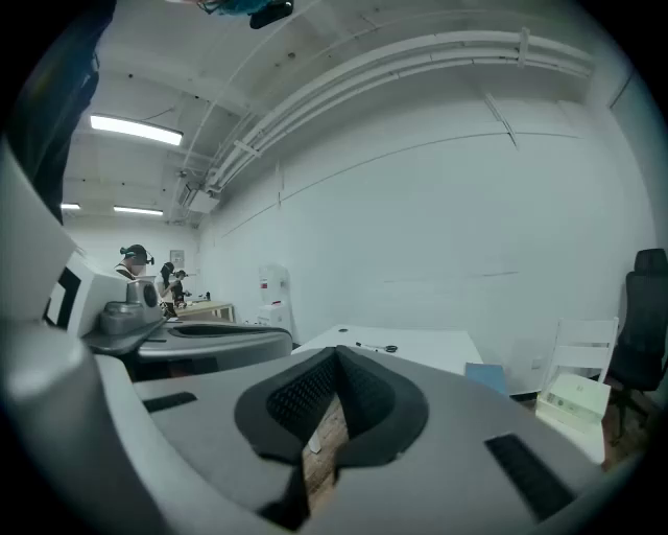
- the point at <295, 204> distance from viewpoint: 1.7 m
- deeper object, the scissors located at <384, 348> vs the point at <247, 274>: the point at <247, 274>
- the point at <216, 301> camera range: 3.1 m
- far object the point at <340, 340> vs the point at <205, 253>: the point at <205, 253>
- depth to the point at <234, 259>: 2.6 m
- depth at the point at <196, 275>: 4.1 m
